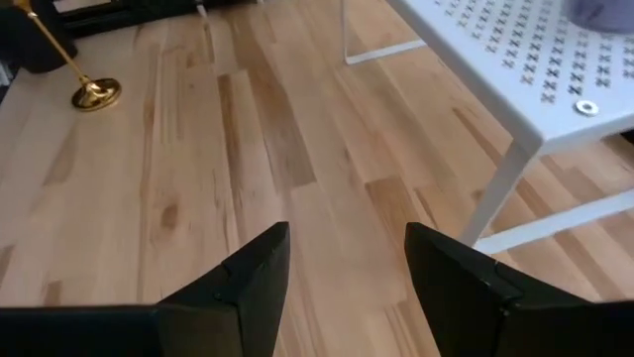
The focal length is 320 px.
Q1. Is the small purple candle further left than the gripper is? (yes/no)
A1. No

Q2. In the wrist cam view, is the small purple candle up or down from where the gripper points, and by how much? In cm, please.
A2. From the hand camera's perspective, the small purple candle is offset from the gripper centerline by 8.1 centimetres up.

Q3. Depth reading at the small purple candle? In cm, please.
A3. The small purple candle has a depth from the camera of 18.8 centimetres.

